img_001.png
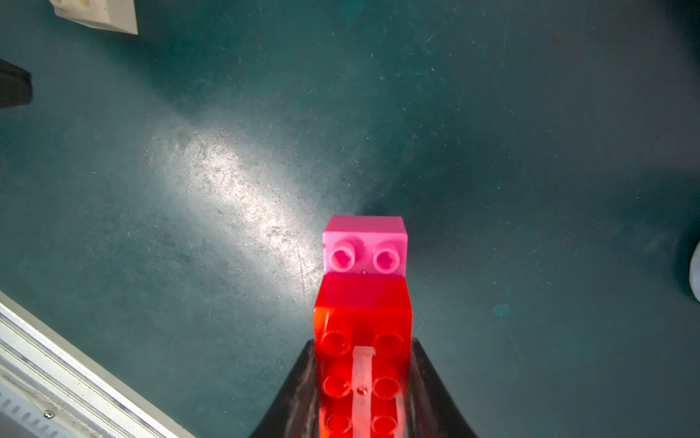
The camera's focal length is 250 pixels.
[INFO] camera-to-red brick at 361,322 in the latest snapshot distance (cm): 7.6
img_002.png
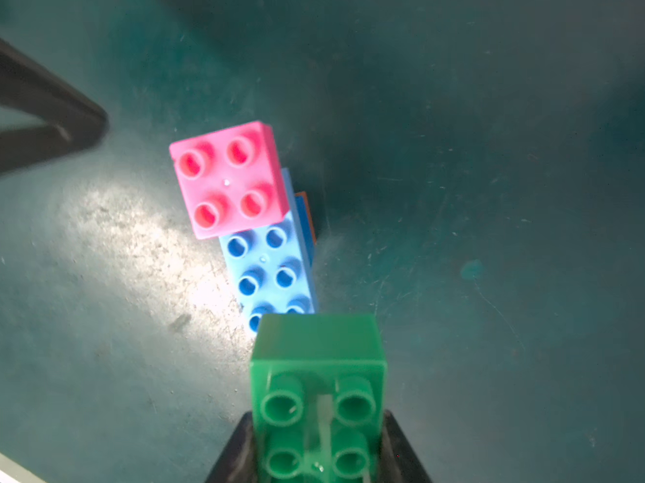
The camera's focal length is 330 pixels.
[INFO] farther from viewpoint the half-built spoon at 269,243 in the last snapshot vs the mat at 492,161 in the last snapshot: mat
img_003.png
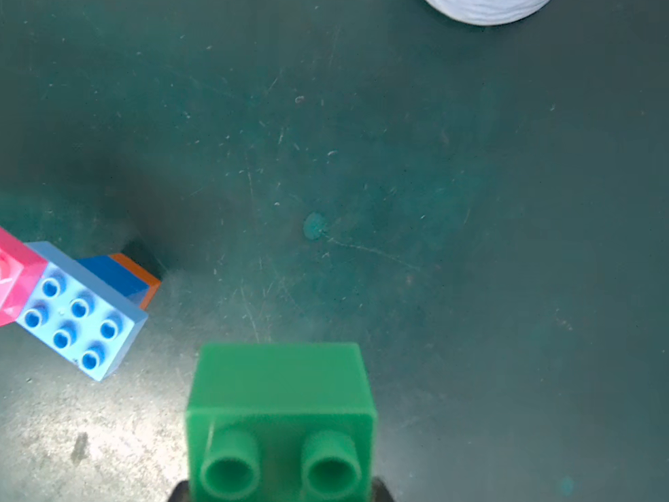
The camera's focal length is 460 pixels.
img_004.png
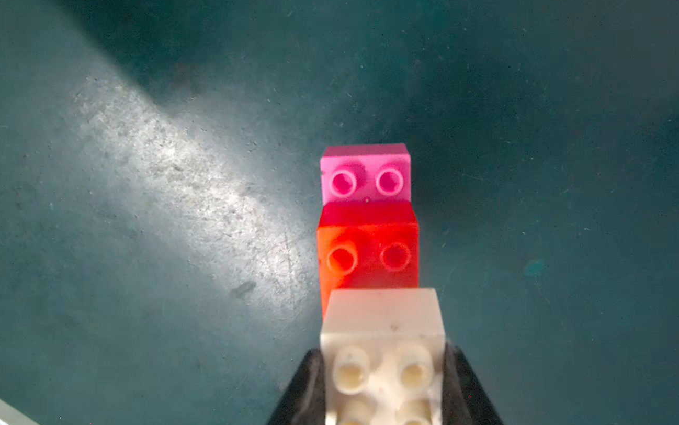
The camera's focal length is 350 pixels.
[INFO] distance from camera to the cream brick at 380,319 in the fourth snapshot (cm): 9.4
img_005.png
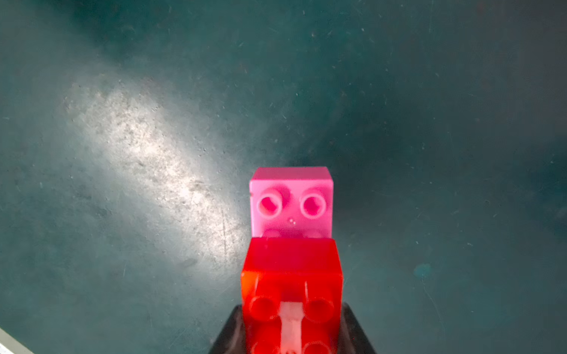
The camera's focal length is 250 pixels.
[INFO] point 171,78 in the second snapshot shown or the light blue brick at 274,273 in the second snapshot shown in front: light blue brick at 274,273 in the second snapshot shown
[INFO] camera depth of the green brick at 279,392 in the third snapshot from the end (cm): 7.8
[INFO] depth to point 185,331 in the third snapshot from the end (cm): 28.2
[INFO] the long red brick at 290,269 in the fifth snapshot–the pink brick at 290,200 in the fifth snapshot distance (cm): 2.6
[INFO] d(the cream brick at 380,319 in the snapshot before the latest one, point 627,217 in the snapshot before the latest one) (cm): 22.9
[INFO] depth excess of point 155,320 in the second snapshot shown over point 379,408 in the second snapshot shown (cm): 15.3
